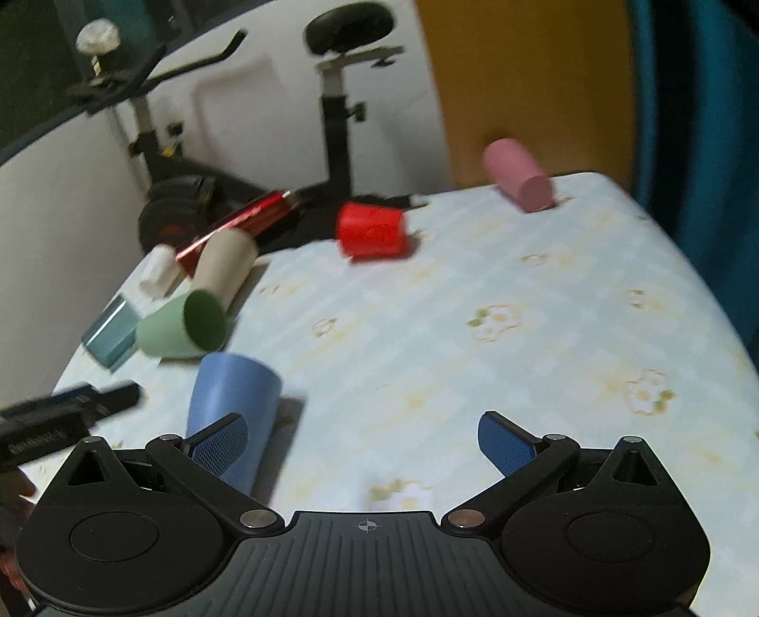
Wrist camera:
Q1. If the red bottle at pixel (x=238, y=222) were moved halfway toward the pink cup at pixel (x=520, y=175), would it then be left of the pink cup at pixel (x=520, y=175) in the camera's view?
1: yes 2: no
A1. 1

Q2. Seen from the camera, does reaching the red bottle at pixel (x=238, y=222) from its left put the hand between the red cup at pixel (x=373, y=230) and the red bottle at pixel (x=238, y=222)?
1: no 2: yes
A2. 1

Q3. Turn this picture upside down. Is the red cup at pixel (x=373, y=230) then on the right or left of the pink cup at pixel (x=520, y=175)?
1: right 2: left
A3. 1

